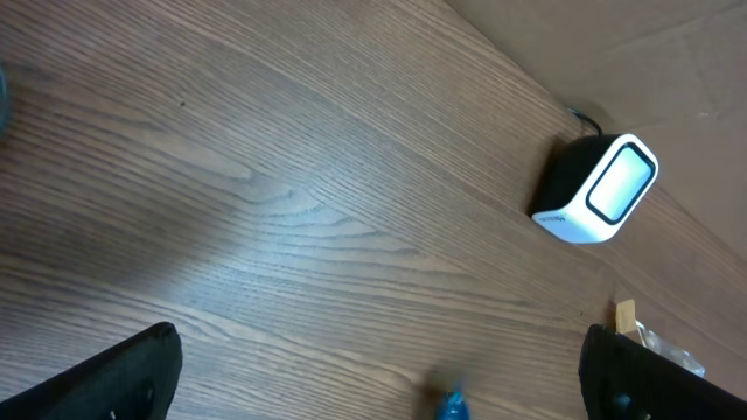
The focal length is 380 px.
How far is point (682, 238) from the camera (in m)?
0.637
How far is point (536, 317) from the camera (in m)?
0.483
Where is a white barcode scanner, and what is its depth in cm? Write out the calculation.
Position in the image: (602, 174)
Endpoints: (557, 236), (630, 134)
Size in pixels = √((630 − 557)² + (236 − 134)²) = 125 px
Actual size ≈ 14.0 cm
Depth = focal length × actual size / size in pixels = 380 × 14.0 / 125 = 42.6 cm
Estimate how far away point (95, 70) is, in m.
0.271
